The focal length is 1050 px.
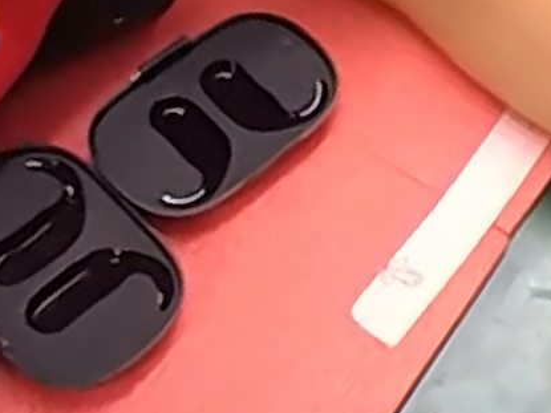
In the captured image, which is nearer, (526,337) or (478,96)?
(526,337)

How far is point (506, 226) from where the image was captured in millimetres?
357

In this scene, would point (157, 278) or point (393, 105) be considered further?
point (393, 105)

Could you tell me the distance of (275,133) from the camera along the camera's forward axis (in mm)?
367

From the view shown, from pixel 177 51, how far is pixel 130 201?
0.066m

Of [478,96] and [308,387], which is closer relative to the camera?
[308,387]

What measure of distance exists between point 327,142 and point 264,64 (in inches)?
1.44

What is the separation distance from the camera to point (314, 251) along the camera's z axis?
35.5cm

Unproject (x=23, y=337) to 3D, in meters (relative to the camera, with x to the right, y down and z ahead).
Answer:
(-0.078, 0.040, 0.333)

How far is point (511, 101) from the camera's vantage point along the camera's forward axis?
369 millimetres

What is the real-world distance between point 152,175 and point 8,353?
0.074 m

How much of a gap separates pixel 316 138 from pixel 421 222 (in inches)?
1.92

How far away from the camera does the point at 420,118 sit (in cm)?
37.9

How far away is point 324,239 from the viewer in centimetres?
35.6

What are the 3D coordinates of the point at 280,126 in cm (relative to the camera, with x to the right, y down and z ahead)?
(0.2, -2.8, 37.0)

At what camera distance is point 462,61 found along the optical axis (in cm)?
37.9

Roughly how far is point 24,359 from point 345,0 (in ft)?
0.611

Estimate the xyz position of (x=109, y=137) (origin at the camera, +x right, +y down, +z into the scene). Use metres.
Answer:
(-0.057, -0.024, 0.366)

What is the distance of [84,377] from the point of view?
32.8cm

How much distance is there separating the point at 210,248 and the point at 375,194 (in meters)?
0.060

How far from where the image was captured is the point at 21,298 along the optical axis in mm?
343
